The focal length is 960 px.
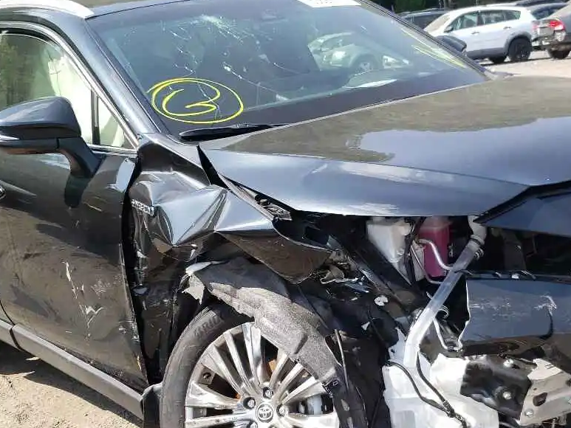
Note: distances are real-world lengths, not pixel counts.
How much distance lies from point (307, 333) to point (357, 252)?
0.99 feet

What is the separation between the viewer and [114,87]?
368 centimetres

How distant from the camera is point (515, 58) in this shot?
25182mm

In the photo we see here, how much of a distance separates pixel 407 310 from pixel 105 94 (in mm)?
1538

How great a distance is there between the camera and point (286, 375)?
307 centimetres

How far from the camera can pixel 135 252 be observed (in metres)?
3.47

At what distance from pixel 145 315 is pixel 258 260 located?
0.65 metres

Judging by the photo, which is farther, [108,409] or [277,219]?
[108,409]

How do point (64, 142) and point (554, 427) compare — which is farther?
point (64, 142)

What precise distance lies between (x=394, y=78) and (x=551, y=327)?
1805 mm

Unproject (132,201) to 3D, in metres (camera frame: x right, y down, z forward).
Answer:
(-0.52, -0.04, 3.43)

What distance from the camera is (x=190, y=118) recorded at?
355 centimetres

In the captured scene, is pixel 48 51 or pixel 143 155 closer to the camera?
pixel 143 155

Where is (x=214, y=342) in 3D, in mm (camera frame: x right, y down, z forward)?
(-235, 431, 3242)

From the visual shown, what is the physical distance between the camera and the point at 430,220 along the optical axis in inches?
110

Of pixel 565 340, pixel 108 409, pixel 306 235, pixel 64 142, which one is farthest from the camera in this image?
pixel 108 409

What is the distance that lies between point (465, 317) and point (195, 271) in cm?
101

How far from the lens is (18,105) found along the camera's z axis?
367cm

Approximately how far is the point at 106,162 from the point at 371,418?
4.68ft

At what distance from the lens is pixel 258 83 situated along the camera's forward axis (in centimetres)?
384

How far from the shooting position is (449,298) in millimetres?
2697

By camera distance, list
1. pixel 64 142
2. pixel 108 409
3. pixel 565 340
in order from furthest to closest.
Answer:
pixel 108 409 → pixel 64 142 → pixel 565 340

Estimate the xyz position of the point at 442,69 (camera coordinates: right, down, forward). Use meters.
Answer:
(0.70, -0.64, 4.28)
